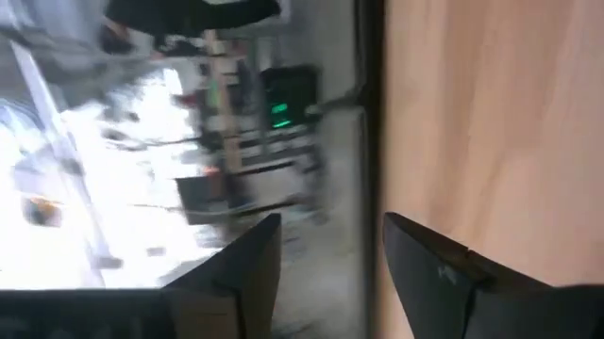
Check whether the distance from the camera to the spot at pixel (590,264) is below 9 centimeters.
No.

the spot at pixel (516,201) vs the spot at pixel (562,189), which is further away
The spot at pixel (516,201).

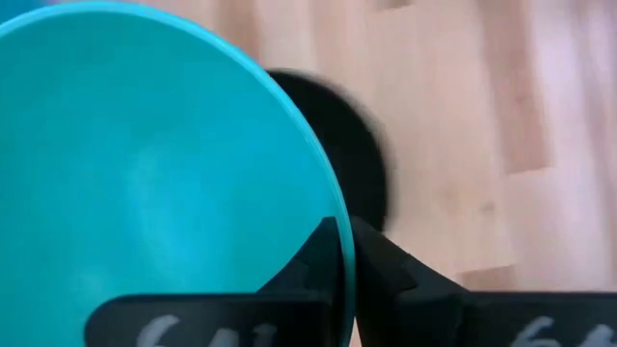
Check whether the distance from the camera to the spot at pixel (120,120) is below 26 centimeters.
Yes.

the spot at pixel (16,154) vs the spot at pixel (287,51), which is further away
The spot at pixel (287,51).

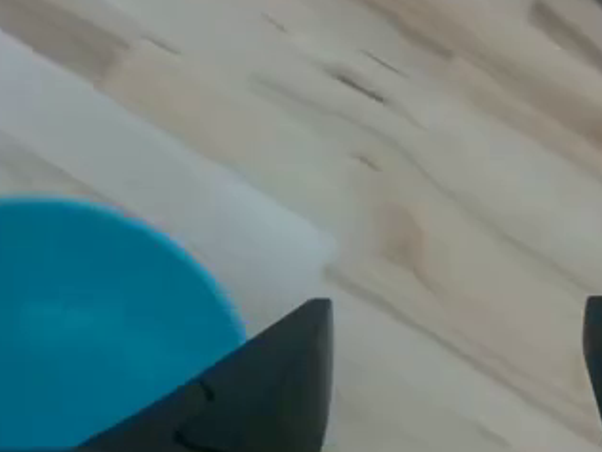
Check whether the distance from the camera to the spot at pixel (541,428) is below 17 centimeters.
No.

the spot at pixel (271,374) vs the spot at pixel (562,416), which is further away
The spot at pixel (562,416).

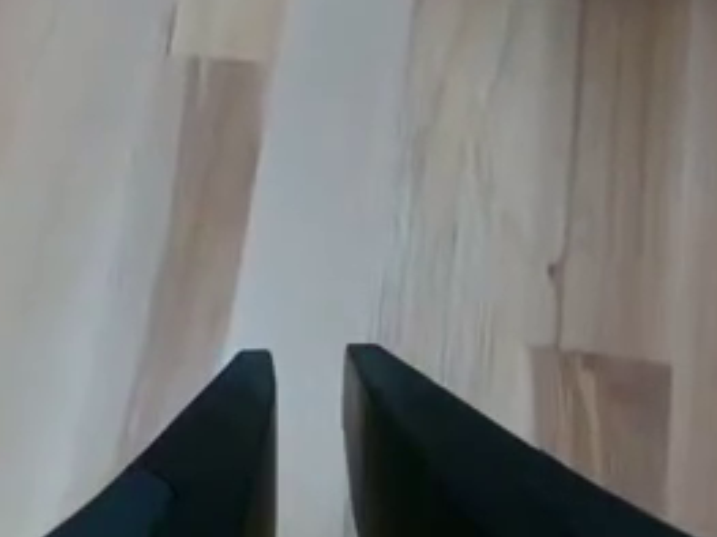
Check whether the distance from the camera to the spot at pixel (467,154) is below 20 centimeters.
No.

the spot at pixel (462,306) vs the spot at pixel (243,442), which is further away
The spot at pixel (462,306).

